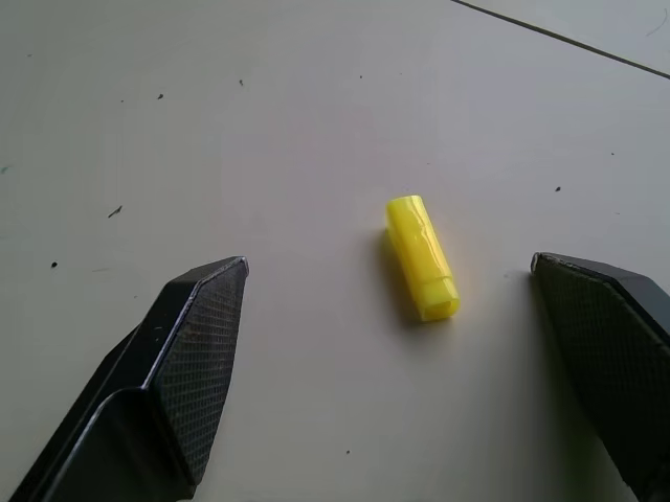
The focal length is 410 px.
| larger camera distance the point at 405,299 or the point at 589,361 | The point at 405,299. |
| the cap at 421,259 depth estimate | 3.8 inches. |
| the point at 622,395 camera distance | 2.7 inches. |
| the point at 230,396 camera distance | 3.6 inches. |
| range the point at 622,395 to the cap at 421,259 | 1.8 inches. |
| distance from camera to the point at 515,346 | 3.7 inches. |
| estimated depth of the point at 407,284 | 4.1 inches. |
| lens-to-point at 418,271 distance | 3.8 inches. |
